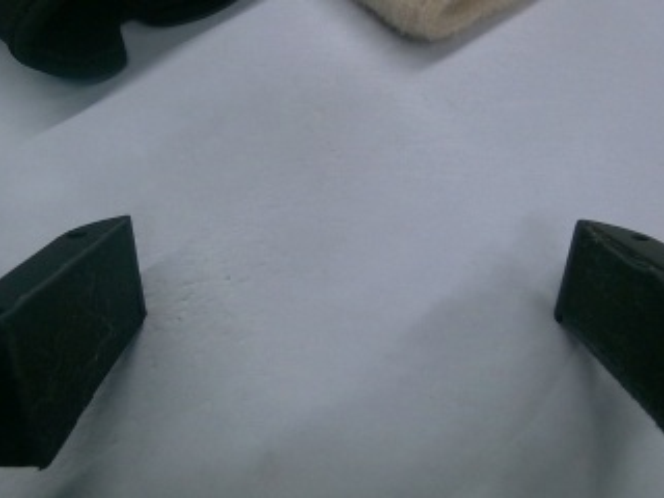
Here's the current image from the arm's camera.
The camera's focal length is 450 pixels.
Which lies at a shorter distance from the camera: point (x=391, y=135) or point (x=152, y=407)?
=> Point (x=152, y=407)
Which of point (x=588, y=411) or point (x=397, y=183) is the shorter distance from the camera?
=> Point (x=588, y=411)
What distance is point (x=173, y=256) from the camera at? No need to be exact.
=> 4 inches
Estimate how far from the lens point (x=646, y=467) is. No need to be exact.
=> 4 inches
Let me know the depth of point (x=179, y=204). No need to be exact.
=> 4 inches
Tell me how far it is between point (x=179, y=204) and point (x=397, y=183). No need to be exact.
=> 2 inches
